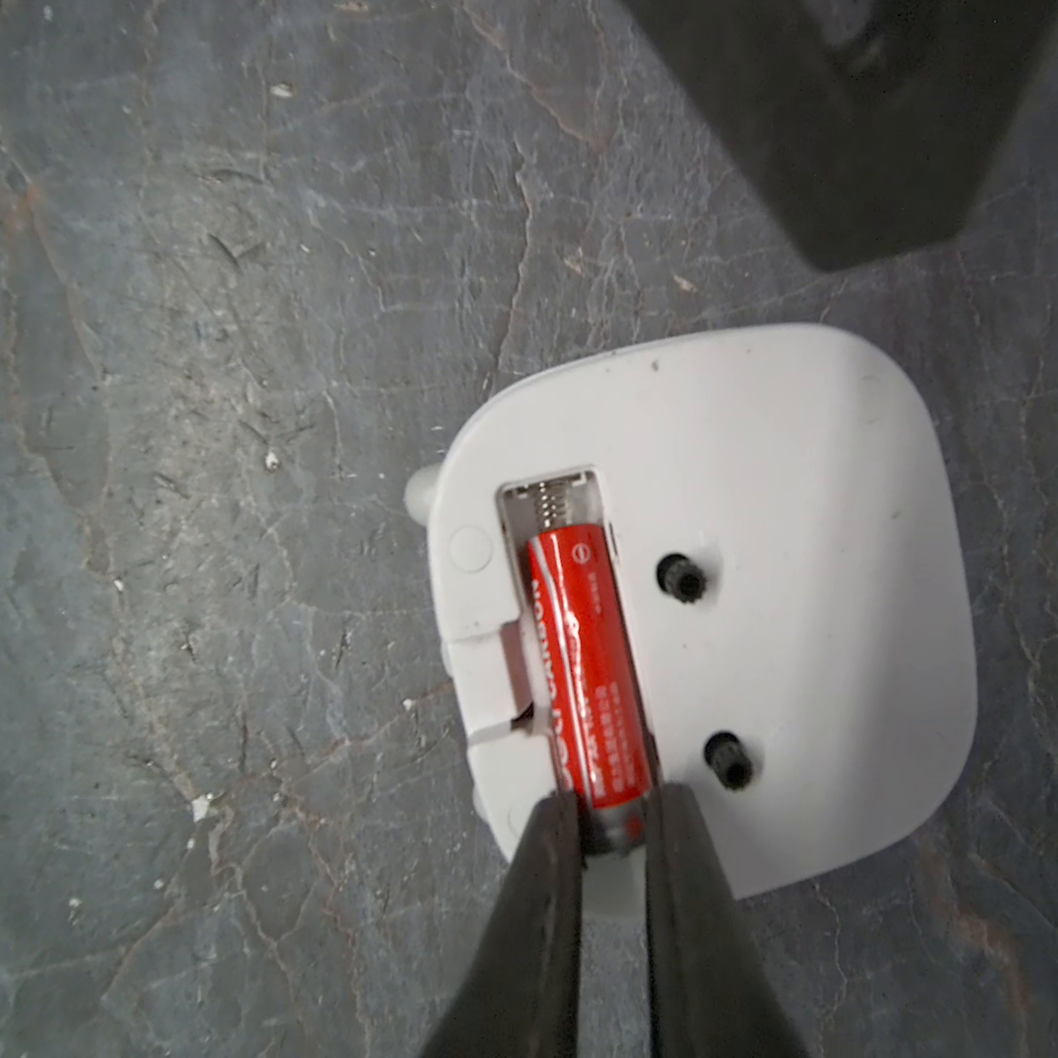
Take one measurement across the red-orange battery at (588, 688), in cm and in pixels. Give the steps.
Actual size ≈ 1.4 cm
Opposite edges: (552, 695), (634, 681)
Apparent size = √((634 - 552)² + (695 - 681)²) = 83 px
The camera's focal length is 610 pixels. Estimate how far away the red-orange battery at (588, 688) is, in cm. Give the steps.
Distance = focal length × actual size / apparent size = 610 × 1.4 / 83 = 10.3 cm
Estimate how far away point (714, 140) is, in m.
0.14
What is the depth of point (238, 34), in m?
0.12
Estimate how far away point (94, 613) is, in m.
0.13
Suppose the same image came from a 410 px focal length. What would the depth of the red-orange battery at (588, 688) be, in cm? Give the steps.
Distance = focal length × actual size / apparent size = 410 × 1.4 / 83 = 6.9 cm
